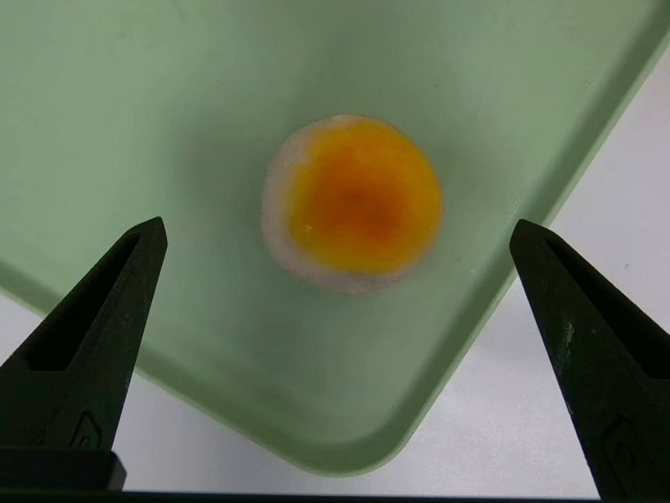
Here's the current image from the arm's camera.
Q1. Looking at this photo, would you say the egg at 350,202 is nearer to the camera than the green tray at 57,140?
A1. yes

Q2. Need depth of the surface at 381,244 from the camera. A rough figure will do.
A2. 16 centimeters from the camera.

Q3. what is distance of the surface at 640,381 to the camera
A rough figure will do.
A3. About 7 centimeters.

